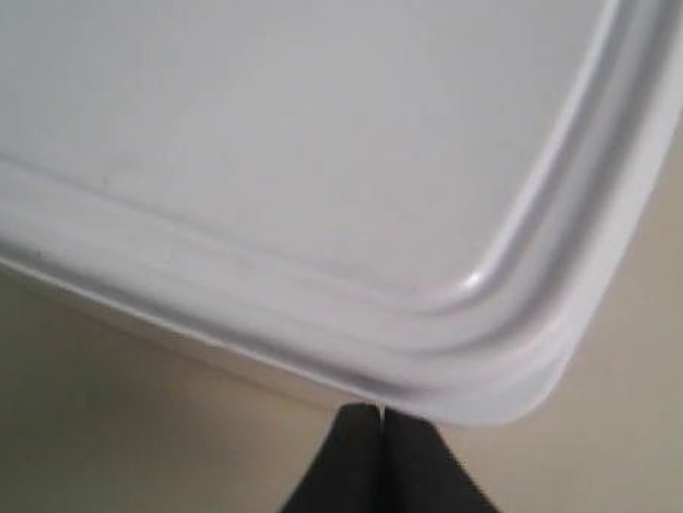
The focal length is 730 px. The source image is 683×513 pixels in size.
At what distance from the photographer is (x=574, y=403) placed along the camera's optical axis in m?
0.160

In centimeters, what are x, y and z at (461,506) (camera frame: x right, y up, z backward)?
(1.4, -2.9, -8.4)

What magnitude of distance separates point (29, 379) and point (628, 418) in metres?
0.142

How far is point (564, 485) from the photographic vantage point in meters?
0.153

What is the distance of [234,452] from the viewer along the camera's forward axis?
16.9cm

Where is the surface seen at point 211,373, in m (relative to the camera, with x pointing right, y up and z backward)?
(-0.031, -0.028, -0.179)

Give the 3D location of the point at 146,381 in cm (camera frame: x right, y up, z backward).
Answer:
(-4.7, -3.0, -18.1)

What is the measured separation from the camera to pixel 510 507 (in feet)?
0.503

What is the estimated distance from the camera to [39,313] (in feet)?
0.635

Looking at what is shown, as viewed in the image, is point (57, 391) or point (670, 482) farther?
point (57, 391)

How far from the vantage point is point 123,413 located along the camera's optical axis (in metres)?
0.178

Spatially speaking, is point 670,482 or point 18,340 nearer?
point 670,482

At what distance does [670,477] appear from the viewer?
150 millimetres

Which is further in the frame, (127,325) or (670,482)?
(127,325)

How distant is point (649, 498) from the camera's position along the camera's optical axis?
0.149 metres

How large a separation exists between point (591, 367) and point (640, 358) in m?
0.011

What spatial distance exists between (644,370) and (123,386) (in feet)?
0.398

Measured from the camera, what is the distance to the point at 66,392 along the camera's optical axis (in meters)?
0.183

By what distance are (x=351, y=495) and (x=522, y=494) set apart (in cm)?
7.9
